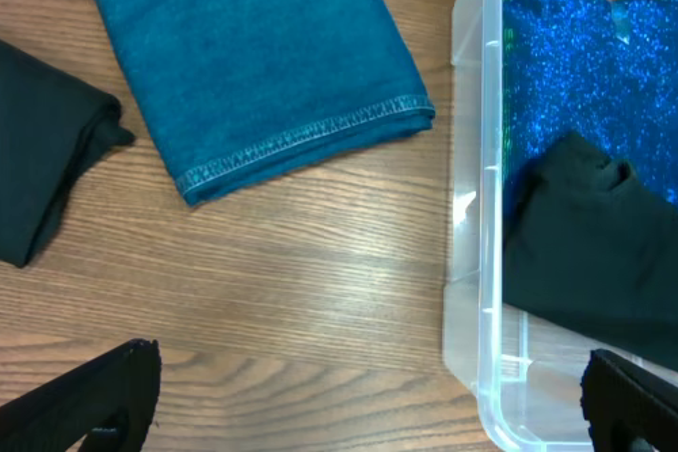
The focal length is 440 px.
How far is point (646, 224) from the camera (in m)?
0.351
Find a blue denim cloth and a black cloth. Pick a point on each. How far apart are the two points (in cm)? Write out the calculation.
Blue denim cloth: pixel (266, 60), depth ≈ 33.3 cm
Black cloth: pixel (25, 121), depth ≈ 31.2 cm
Gap across the image ≈ 17.6 cm
Depth gap = 33.3 - 31.2 = 2.1 cm
Straight-line distance = sqrt(gap across the image^2 + depth gap^2) = sqrt(17.6^2 + 2.1^2) = 17.7 cm
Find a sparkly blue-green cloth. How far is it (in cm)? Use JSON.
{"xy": [601, 65], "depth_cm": 39.7}
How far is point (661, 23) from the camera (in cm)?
39.8
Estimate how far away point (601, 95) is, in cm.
39.5
